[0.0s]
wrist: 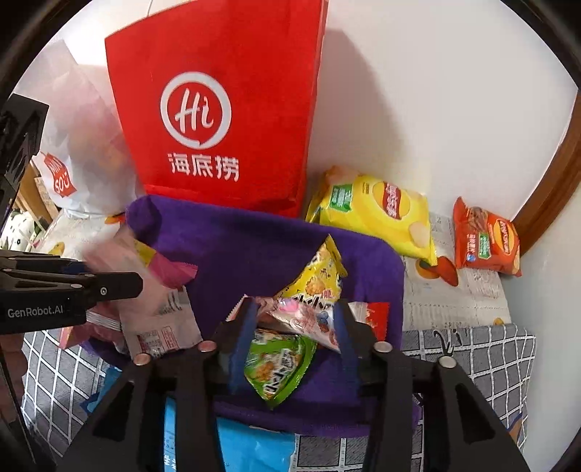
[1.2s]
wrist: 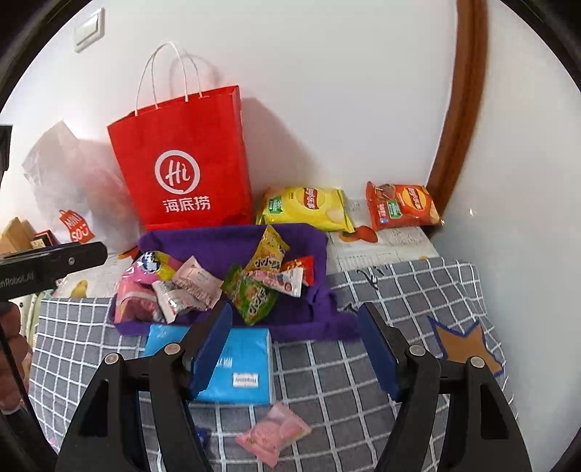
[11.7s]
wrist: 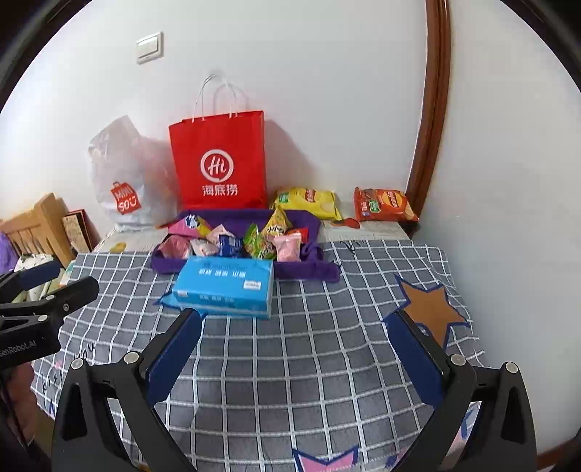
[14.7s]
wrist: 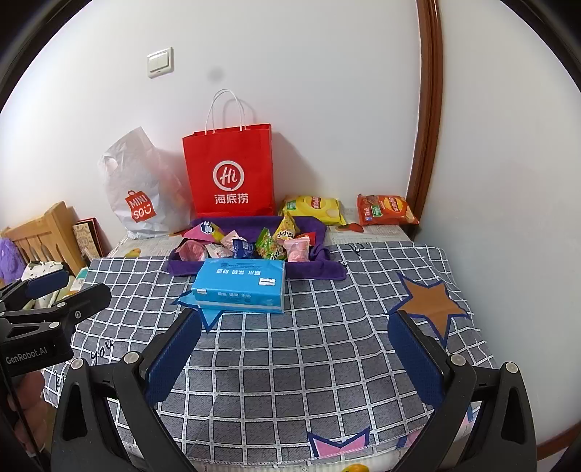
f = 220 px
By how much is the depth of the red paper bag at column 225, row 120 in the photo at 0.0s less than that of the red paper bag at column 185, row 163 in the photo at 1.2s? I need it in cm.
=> 13 centimeters
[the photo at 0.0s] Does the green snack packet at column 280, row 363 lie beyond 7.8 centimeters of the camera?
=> Yes
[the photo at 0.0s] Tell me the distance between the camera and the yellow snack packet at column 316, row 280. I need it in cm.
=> 19 centimeters
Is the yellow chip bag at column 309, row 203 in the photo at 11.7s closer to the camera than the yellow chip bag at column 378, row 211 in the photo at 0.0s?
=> No
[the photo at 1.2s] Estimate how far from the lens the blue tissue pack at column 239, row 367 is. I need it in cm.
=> 20 centimeters
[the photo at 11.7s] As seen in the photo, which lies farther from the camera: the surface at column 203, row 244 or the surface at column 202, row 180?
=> The surface at column 202, row 180
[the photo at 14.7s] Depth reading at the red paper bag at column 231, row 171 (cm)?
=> 53 centimeters
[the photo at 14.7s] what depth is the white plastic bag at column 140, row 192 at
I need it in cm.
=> 49 centimeters
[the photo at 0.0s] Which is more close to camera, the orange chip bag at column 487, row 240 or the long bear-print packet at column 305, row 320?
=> The long bear-print packet
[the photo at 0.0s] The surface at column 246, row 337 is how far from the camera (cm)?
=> 9 centimeters
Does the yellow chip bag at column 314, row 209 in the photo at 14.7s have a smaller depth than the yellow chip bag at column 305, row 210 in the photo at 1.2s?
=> No
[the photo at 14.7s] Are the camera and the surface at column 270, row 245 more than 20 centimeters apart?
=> Yes
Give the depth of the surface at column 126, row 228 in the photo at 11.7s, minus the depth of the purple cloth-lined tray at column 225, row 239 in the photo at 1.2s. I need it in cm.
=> 12 centimeters
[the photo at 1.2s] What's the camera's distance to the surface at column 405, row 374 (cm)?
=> 6 centimeters
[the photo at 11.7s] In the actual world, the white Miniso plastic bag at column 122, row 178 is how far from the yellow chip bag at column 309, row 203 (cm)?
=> 51 centimeters
